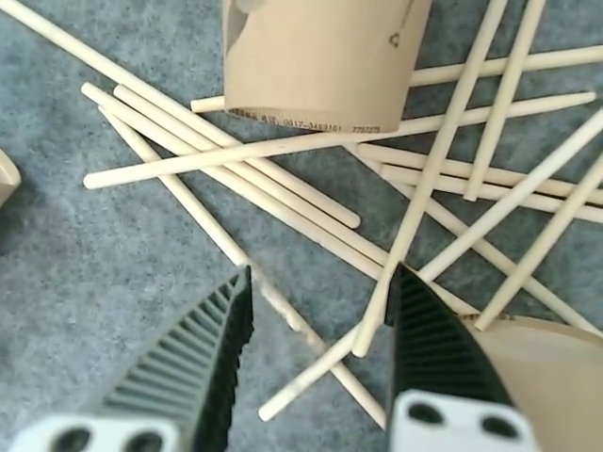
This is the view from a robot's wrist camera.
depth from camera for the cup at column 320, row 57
3.8 in

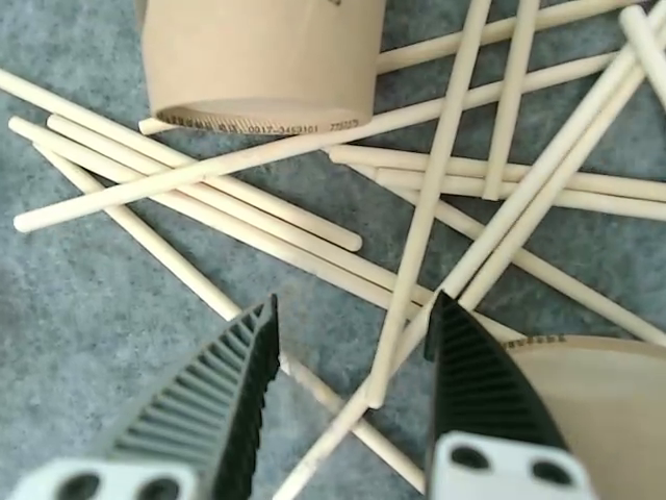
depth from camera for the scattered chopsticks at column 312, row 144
5.2 in

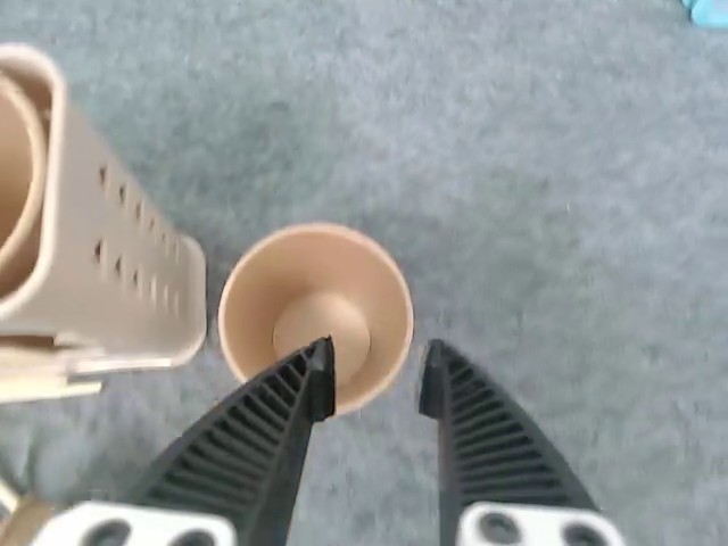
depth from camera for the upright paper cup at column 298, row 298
11.2 in

